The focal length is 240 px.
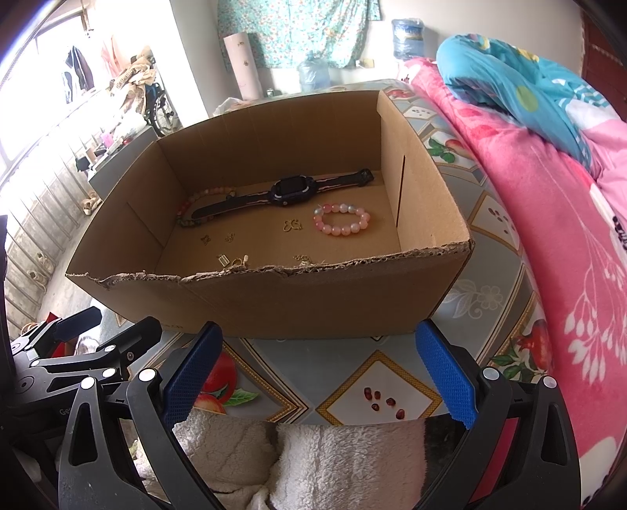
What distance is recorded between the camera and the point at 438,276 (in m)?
0.10

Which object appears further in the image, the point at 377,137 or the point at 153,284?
the point at 377,137

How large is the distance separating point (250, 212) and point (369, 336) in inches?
9.86

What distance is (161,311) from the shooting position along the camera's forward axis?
0.14 m

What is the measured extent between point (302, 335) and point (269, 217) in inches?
7.97

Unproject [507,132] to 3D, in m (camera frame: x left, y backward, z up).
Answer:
(-0.316, -0.267, 0.207)

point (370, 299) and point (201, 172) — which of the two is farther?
point (201, 172)

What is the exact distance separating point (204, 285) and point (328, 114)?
0.28 metres

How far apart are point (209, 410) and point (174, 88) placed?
1.95 metres

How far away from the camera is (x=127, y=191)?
9.56 inches

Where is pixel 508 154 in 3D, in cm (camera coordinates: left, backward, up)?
(-26.3, -23.3, 14.0)

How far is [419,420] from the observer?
133 mm

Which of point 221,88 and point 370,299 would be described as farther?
point 221,88

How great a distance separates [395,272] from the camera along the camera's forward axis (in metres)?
0.09

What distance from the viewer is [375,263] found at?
0.290 ft

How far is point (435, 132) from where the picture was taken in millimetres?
318

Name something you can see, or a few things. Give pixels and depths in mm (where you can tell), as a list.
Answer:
- small pink bead bracelet (341, 219)
- open cardboard box (313, 297): 111 mm
- table (377, 385): 151 mm
- white fluffy towel (313, 463)
- black watch (289, 191): 334 mm

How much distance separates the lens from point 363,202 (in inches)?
12.58
